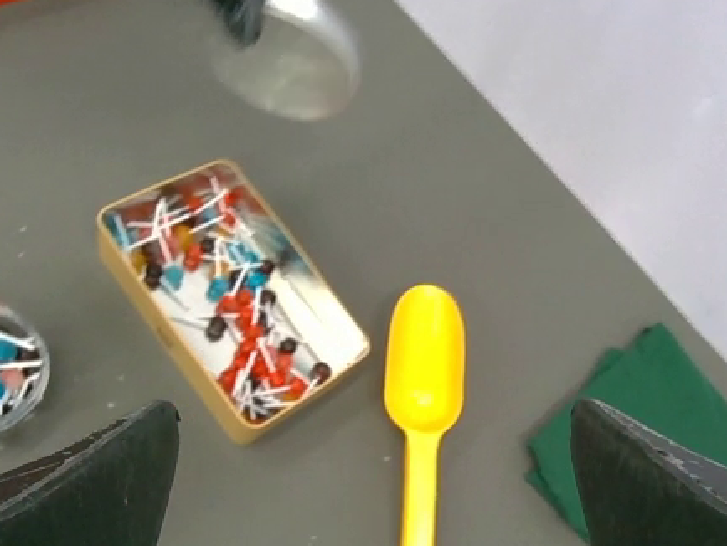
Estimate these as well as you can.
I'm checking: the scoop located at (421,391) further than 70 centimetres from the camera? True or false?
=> False
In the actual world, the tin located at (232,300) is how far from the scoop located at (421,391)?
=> 16.1 centimetres
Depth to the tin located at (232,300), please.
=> 51.0 centimetres
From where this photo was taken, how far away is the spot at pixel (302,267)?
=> 52.4 centimetres
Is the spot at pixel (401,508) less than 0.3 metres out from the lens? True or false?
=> False
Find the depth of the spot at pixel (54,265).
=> 48.7 centimetres
